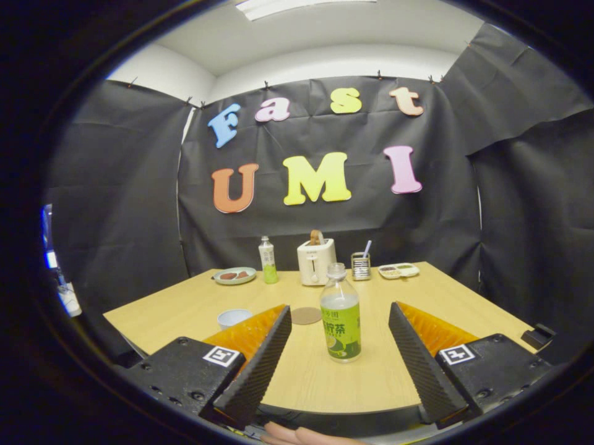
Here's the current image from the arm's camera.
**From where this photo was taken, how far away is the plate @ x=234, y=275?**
837 mm

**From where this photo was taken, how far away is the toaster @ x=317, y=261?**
681 mm

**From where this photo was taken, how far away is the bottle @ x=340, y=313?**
251 mm

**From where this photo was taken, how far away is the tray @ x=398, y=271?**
670 mm

